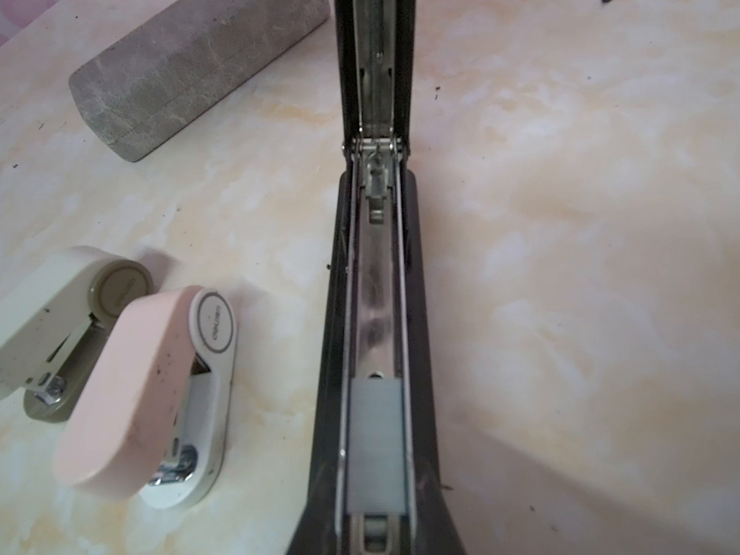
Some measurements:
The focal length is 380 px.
> How much distance lies between the point at (511, 174) and the block @ (202, 45), point to point, in millimetres? Return JSON.
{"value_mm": 179}
> When you look at this photo, can you tell me which of the two, the point at (135, 407) or the block @ (202, 45), is positioned farther away from the camera that took it? Return JSON.
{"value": "block @ (202, 45)"}
> Tell me: the point at (699, 417) or the point at (254, 164), which is nearer the camera? Return JSON.
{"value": "point at (699, 417)"}
> Which would the camera see as farther away: the point at (511, 174) or the point at (441, 387)? Return JSON.
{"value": "point at (511, 174)"}
> Distance between the point at (441, 387) and the point at (81, 509) please
I need it in millimetres. Return JSON.
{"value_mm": 132}
> Is the point at (81, 509) less than 100 mm away from where the picture was taken? Return JSON.
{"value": false}
